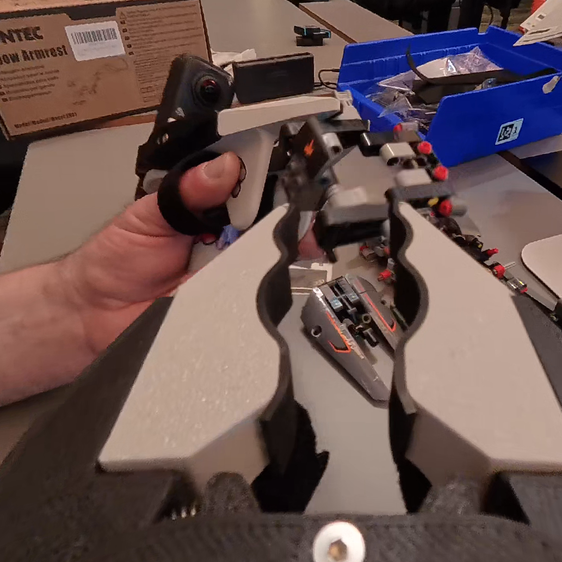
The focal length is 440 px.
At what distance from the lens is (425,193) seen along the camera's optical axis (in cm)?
16.1

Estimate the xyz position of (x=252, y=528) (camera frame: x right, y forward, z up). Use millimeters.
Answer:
(-3, 55, -28)

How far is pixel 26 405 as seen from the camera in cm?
33.7

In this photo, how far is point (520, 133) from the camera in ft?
1.76

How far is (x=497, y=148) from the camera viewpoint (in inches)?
21.25

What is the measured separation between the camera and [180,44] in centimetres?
62.6

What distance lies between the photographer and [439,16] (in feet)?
8.31

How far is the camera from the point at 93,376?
0.268ft

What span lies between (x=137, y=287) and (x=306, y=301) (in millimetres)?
141

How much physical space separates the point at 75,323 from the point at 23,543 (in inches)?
9.60

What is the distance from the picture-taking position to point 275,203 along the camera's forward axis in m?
0.25

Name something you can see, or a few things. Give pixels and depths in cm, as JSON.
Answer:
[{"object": "blue bin", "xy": [460, 111], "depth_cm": 45.8}, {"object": "sub-assembly", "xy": [404, 155], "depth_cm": 17.3}, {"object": "cardboard box", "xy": [70, 60], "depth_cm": 57.9}]

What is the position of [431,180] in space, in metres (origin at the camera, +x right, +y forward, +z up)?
(0.061, 0.164, 0.041)
